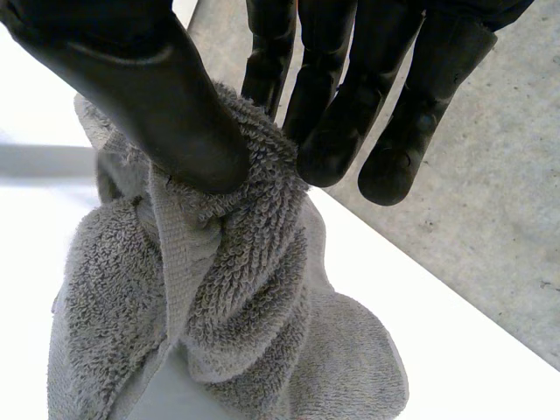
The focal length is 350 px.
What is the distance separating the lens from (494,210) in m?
0.60

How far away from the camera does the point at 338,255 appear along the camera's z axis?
0.54 metres

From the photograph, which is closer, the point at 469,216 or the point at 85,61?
the point at 85,61

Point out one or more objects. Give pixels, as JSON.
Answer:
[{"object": "towel", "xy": [236, 297]}]

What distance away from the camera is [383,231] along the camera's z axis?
0.71 metres

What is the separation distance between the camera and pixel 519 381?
474mm

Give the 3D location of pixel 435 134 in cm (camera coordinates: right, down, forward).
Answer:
(29.5, -13.6, 63.9)

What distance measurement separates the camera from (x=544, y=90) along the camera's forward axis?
1.798ft

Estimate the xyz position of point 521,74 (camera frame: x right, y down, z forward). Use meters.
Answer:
(0.403, -0.218, 0.562)

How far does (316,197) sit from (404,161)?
2.001 ft

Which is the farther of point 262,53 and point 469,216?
point 469,216

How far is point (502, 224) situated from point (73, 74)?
27.12 inches

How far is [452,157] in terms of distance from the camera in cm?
62.8

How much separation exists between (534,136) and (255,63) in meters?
0.60

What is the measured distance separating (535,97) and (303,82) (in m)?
0.59

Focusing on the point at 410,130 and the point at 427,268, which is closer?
the point at 410,130

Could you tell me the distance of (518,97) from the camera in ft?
1.86

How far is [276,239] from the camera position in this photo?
4.31 inches
